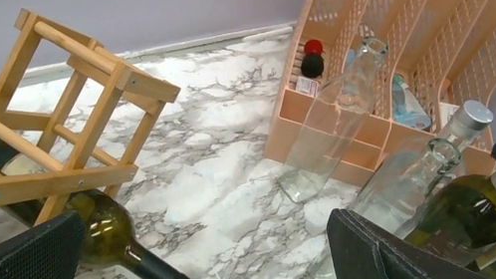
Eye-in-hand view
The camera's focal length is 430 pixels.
Operator: If you slide a card upward over the picture from the bottom, which of the silver lid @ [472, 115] or the wine bottle @ [469, 214] disappears later?
Robot: the silver lid
Operator: If this photo were rotated 360 degrees, which side would the silver lid be on, right or left?
Robot: right
Operator: If this image were a map with north pointing up, which of the silver lid or the wine bottle @ [469, 214] would lie further north?
Robot: the silver lid
